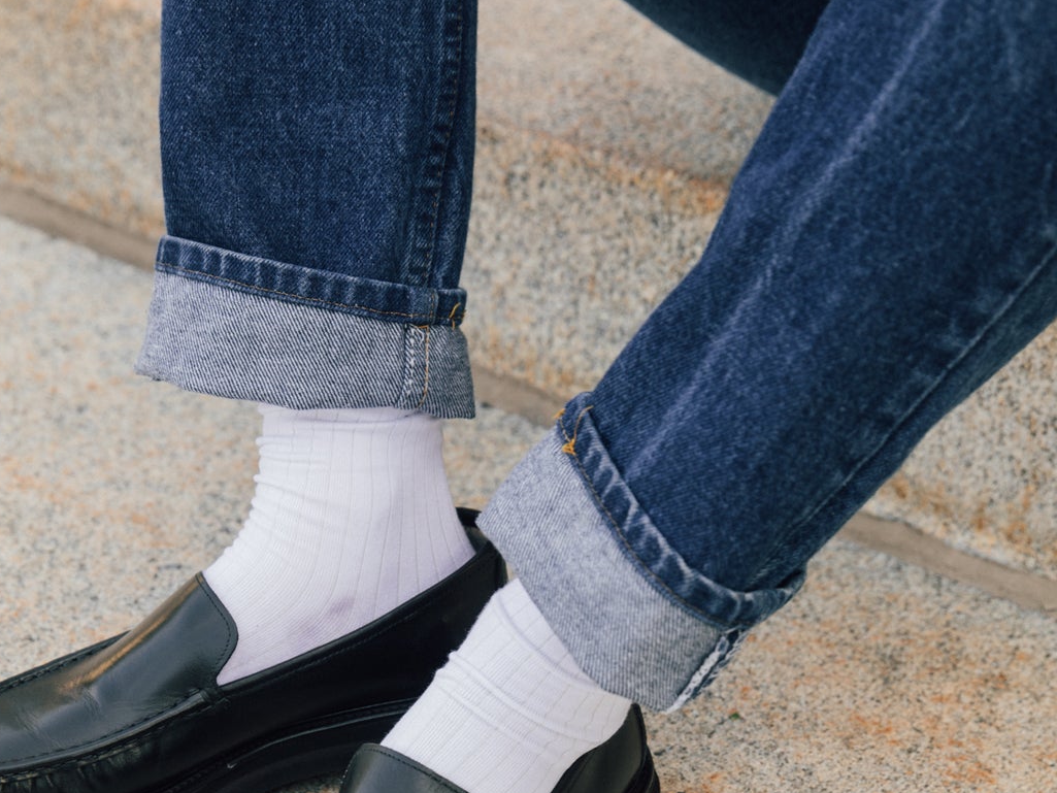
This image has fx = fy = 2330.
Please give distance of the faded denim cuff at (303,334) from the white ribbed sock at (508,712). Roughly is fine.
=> About 17 cm
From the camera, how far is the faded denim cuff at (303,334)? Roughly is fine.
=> About 93 cm
